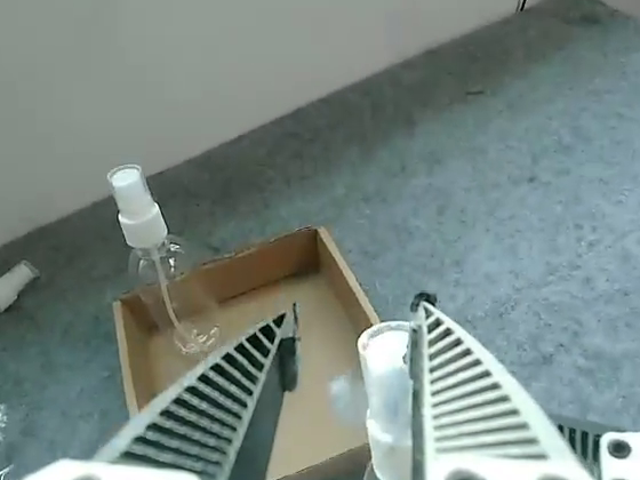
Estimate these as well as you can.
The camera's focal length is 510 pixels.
Query: Checking: how far is point (308, 65) from my camera right now (mm)? A rough figure will do.
Result: Approximately 523 millimetres
Query: How far does point (321, 254) lie from the point of view of this shot (mm)? A rough figure will do.
Result: Approximately 375 millimetres
Query: In terms of depth, which comes first from the camera: point (540, 32) or point (527, 409)?
Result: Point (527, 409)
Query: What depth would a depth sensor at the camera report for point (316, 345) (mm)? A rough figure will do.
Result: Approximately 350 millimetres
Query: Distance of point (125, 441) from the lens (mm)? A rough figure will do.
Result: Approximately 87 millimetres
Query: depth of point (28, 196)
(in mm) A rough figure will do.
Result: Approximately 436 millimetres
